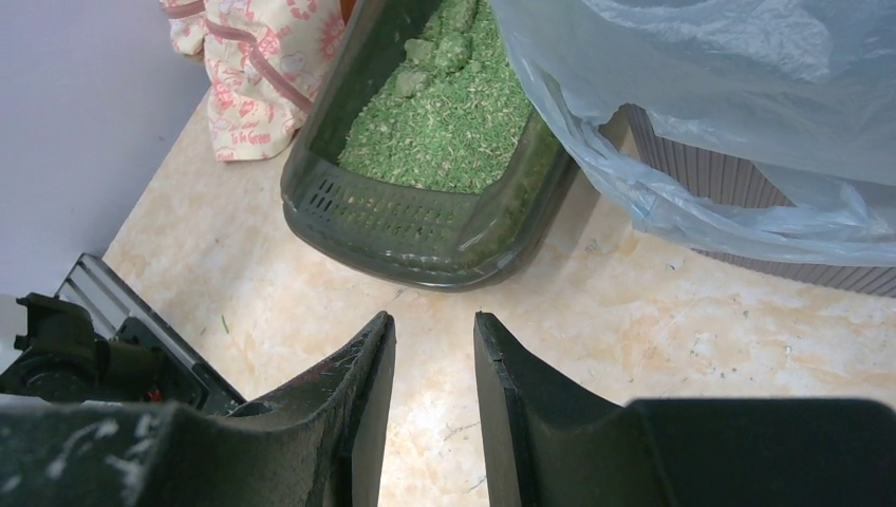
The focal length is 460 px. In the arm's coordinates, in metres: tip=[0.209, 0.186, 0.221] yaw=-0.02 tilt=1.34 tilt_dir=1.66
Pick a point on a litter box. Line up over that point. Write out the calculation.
Litter box: at (433, 240)
Spot straight below the gripper: (568, 403)
Offset right in the picture ~ -0.067 m
Offset up in the picture ~ 0.105 m
Picture right, in the arm's axes = (cos(yaw), sin(yaw)) = (cos(-0.02), sin(-0.02)) = (1.000, -0.020)
Picture up, in the arm's axes = (-sin(yaw), cos(yaw)) = (0.020, 1.000)
Move = offset right * picture right + offset up * picture up = -0.067 * (1.000, -0.020) + 0.105 * (0.020, 1.000) = (-0.065, 0.106) m
New position = tip + move = (0.209, 0.186) + (-0.065, 0.106) = (0.144, 0.292) m
Distance to move = sqrt((-0.065)**2 + 0.106**2) = 0.124 m
Already lined up (within 0.02 m)? 0.124 >= 0.02, so no
